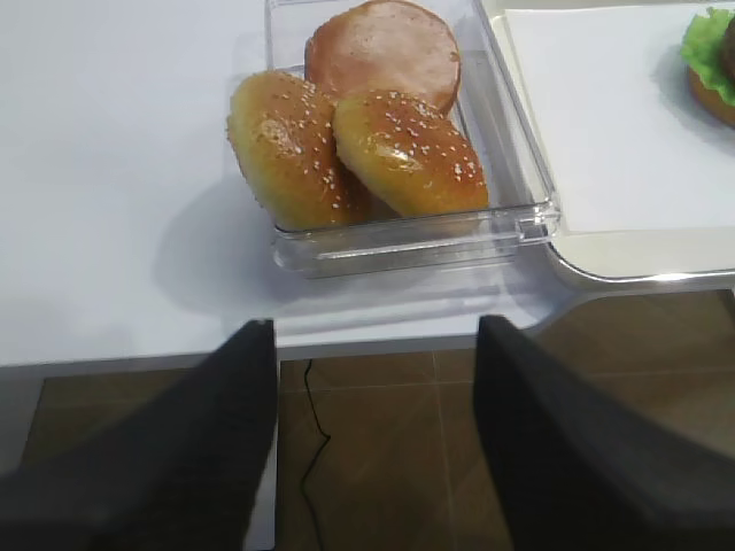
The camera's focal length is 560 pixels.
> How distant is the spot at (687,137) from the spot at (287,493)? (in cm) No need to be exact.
84 cm
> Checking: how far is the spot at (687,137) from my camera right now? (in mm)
359 mm
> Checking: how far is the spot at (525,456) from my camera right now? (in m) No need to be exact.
0.09 m
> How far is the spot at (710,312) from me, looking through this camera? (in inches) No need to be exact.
45 in
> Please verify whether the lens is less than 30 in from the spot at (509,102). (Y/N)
Y
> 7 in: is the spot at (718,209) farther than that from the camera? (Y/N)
Y
